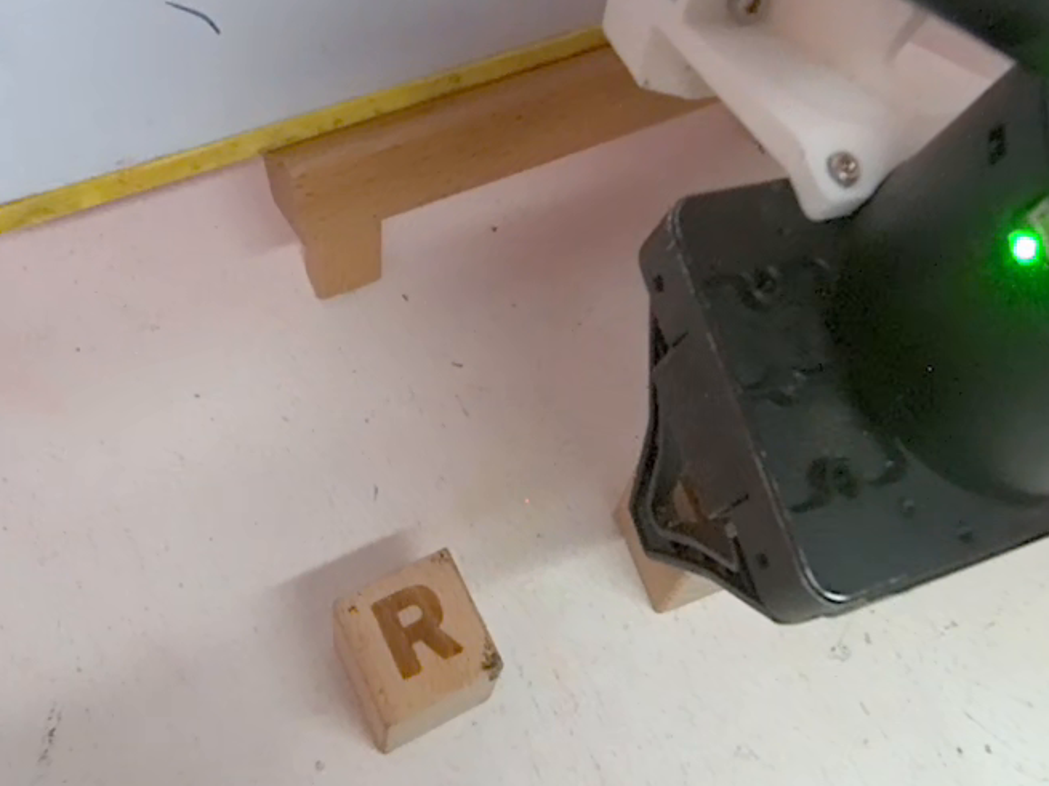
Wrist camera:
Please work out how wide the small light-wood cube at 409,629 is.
31 millimetres
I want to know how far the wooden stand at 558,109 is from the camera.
274 millimetres
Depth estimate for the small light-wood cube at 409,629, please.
240 millimetres
